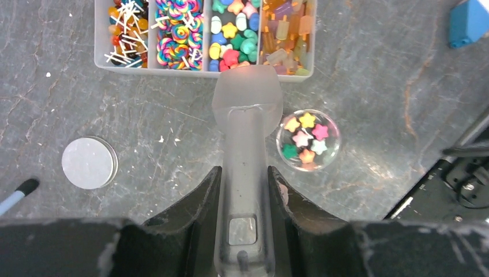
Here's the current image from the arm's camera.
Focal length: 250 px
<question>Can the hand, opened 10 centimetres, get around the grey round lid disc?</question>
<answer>Yes.</answer>
